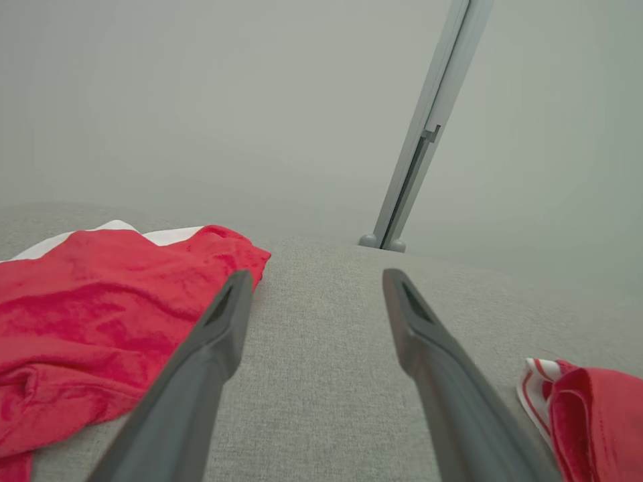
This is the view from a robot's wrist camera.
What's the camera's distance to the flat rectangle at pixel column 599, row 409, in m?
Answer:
0.187 metres, roughly.
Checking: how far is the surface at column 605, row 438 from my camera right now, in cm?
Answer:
17.9 centimetres or so.
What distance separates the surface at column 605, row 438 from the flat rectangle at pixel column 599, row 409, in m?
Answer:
Approximately 0.016 metres.
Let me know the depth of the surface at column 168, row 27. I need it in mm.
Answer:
About 573 millimetres from the camera.
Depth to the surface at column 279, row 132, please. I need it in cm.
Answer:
It's 66.5 centimetres away.
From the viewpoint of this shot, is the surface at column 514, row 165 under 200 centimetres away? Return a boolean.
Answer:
true
